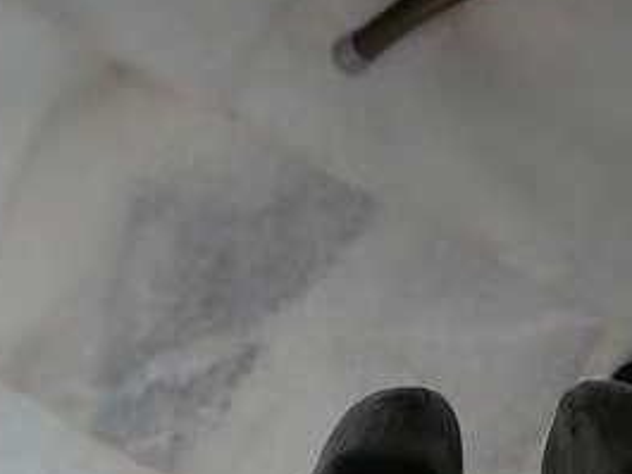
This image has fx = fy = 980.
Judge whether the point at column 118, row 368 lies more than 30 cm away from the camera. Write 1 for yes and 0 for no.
1

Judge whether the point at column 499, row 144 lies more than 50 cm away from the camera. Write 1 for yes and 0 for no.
1

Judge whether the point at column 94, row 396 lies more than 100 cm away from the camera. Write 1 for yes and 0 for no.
0

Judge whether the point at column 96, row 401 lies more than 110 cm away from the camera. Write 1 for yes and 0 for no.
0

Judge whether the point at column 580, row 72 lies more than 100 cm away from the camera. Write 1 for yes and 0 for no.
0

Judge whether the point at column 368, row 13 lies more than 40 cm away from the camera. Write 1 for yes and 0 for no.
1

